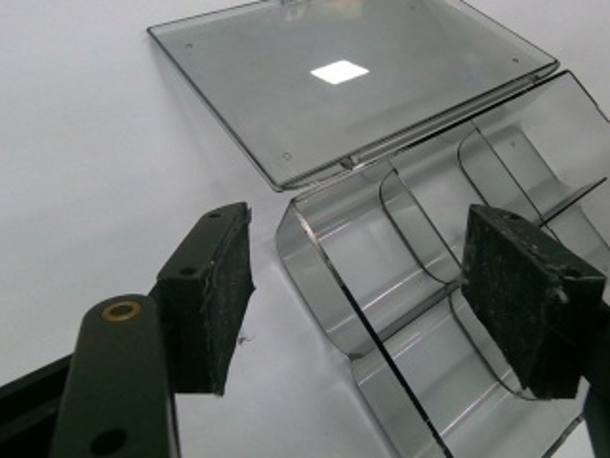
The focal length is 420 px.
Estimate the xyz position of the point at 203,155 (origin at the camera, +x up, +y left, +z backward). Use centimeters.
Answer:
(3.4, 4.8, -19.5)

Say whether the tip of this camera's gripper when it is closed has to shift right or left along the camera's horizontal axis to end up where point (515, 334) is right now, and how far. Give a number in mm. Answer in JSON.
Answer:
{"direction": "right", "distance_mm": 29}

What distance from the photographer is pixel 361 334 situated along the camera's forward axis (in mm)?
145

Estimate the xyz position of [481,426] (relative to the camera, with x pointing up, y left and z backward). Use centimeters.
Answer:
(-8.8, -7.9, -18.2)

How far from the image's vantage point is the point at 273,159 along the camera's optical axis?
203mm

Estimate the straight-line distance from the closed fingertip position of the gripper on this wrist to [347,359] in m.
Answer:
0.09

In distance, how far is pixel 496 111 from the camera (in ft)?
0.81

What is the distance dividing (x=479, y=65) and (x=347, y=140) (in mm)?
119

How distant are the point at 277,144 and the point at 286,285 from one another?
7.2cm

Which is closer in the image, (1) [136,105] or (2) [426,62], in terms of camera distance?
(1) [136,105]

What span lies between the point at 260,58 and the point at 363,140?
0.235ft

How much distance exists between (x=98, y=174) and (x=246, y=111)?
76mm

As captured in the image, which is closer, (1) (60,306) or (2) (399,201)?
(1) (60,306)

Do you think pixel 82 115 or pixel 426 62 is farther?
pixel 426 62

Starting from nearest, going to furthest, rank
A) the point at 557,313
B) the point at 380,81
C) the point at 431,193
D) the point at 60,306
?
1. the point at 557,313
2. the point at 60,306
3. the point at 431,193
4. the point at 380,81

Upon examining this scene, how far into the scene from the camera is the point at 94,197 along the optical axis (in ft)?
0.58

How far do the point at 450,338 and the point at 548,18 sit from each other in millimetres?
267

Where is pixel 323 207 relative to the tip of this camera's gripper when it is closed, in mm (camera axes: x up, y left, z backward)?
(12, 4, -85)

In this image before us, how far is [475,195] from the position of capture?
8.83 inches

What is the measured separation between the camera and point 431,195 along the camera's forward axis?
0.22 metres

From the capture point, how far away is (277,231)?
173 mm

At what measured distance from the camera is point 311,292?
0.556 ft

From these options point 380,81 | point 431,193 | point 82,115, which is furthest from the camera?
point 380,81

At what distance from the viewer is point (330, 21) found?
24.8cm

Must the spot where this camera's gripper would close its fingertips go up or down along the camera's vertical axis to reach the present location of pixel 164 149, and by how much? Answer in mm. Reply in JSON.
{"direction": "up", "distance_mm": 38}

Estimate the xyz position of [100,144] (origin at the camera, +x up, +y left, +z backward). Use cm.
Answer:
(3.8, 9.1, -18.6)

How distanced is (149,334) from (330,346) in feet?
0.41
